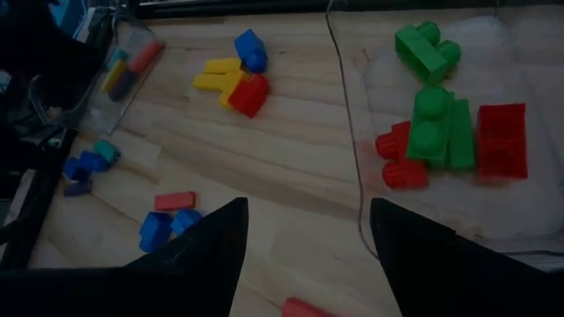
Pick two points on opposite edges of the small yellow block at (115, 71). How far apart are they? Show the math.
Physical size ≈ 7.8 cm
Edges: (102, 91), (123, 61)
Apparent size = sqrt((123 - 102)^2 + (91 - 61)^2) = 37 px
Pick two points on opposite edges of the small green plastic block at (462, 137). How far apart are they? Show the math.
Physical size ≈ 6.6 cm
Edges: (462, 99), (462, 169)
Apparent size = 169 - 99 = 70 px
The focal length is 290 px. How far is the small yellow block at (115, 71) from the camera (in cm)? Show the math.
Depth = focal length * physical size / apparent size = 290 * 7.8 / 37 = 61.1 cm
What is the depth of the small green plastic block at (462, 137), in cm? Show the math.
Depth = focal length * physical size / apparent size = 290 * 6.6 / 70 = 27.3 cm
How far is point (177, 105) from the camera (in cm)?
50.9
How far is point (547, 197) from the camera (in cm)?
24.8
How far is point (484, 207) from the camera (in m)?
0.268
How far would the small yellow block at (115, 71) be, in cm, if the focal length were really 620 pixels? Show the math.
Depth = focal length * physical size / apparent size = 620 * 7.8 / 37 = 130.7 cm
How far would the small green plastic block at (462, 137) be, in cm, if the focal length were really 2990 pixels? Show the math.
Depth = focal length * physical size / apparent size = 2990 * 6.6 / 70 = 281.9 cm
